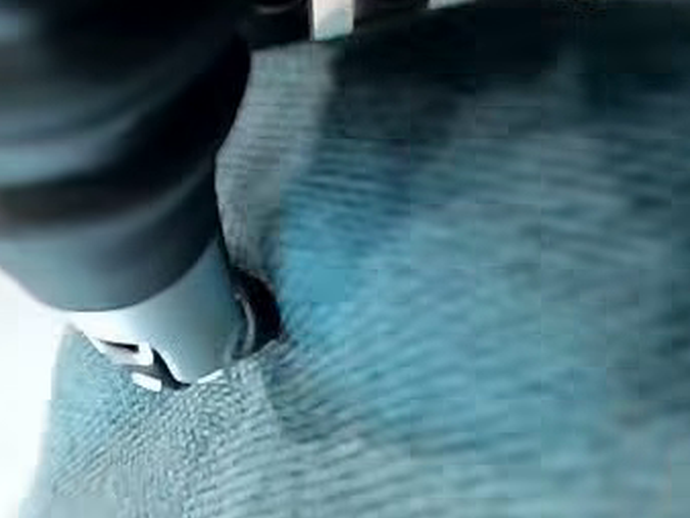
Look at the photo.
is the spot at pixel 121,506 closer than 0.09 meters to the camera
no
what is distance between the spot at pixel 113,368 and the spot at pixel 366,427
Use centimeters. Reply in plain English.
The spot at pixel 113,368 and the spot at pixel 366,427 sit about 6.4 centimeters from each other.
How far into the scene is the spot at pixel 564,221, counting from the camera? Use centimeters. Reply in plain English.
From where the picture was taken, the spot at pixel 564,221 is about 8.6 centimeters away.
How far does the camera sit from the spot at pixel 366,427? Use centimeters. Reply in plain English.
From the viewpoint of this photo, the spot at pixel 366,427 is 9.5 centimeters away.
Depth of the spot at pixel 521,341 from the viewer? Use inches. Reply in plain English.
The camera is separated from the spot at pixel 521,341 by 3.3 inches.
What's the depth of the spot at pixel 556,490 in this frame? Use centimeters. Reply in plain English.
Along the camera's viewing axis, the spot at pixel 556,490 is 7.6 centimeters out.
